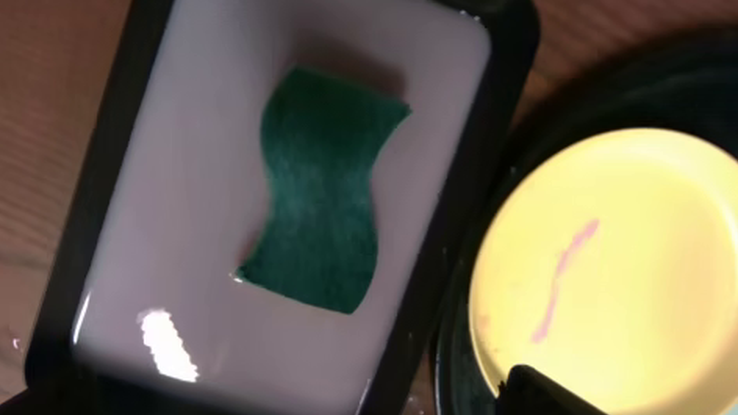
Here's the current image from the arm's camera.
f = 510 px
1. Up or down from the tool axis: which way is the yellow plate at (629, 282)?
down
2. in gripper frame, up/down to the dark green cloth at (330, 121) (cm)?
up: 0.2
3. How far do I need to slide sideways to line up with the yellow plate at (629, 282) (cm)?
right: 19.3
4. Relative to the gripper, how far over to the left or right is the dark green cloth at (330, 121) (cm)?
right: 1.5
